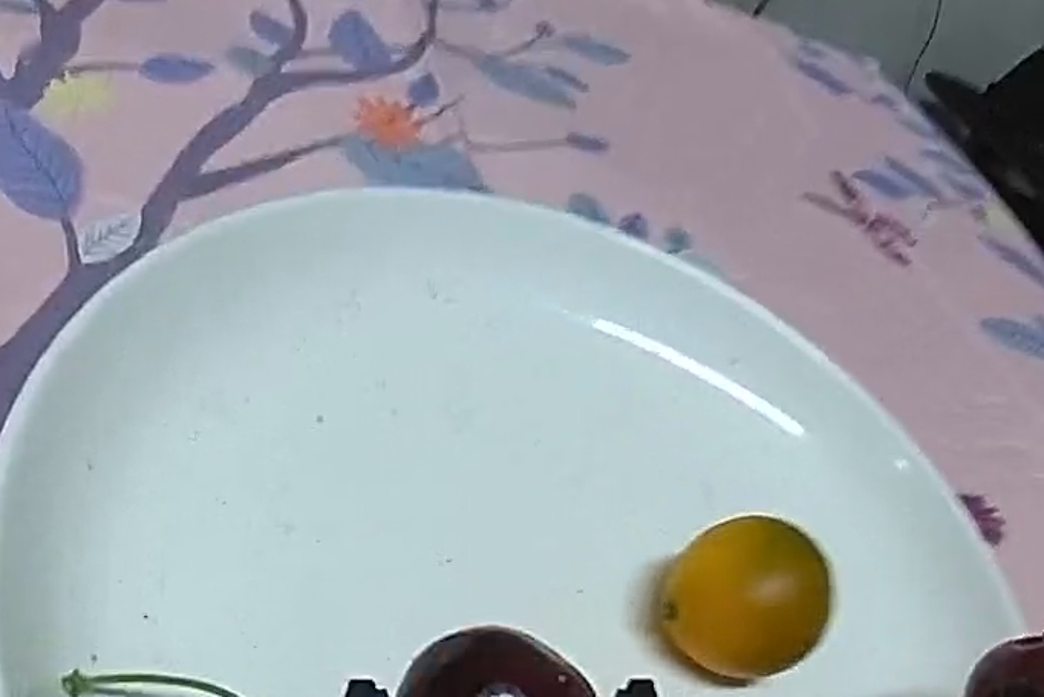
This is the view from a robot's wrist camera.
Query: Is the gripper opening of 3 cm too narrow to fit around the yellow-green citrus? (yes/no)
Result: yes
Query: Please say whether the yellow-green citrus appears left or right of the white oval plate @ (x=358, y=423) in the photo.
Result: right
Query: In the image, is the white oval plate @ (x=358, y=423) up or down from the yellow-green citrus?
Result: up
